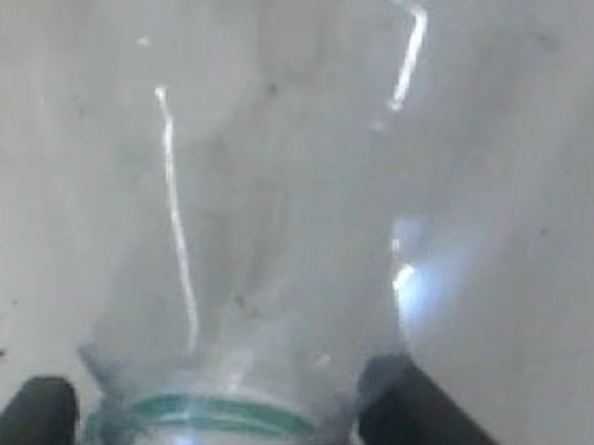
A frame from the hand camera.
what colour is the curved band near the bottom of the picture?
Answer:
it's a teal green.
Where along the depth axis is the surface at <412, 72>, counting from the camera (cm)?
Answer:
13.0 cm
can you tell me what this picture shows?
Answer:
it's a blurry close-up of a shiny, see-through object with a teal band at the bottom, between two dark gripper fingers, against a pale grey surface with a few dark specks.
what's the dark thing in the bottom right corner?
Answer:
it looks like one of the gripper's fingers.
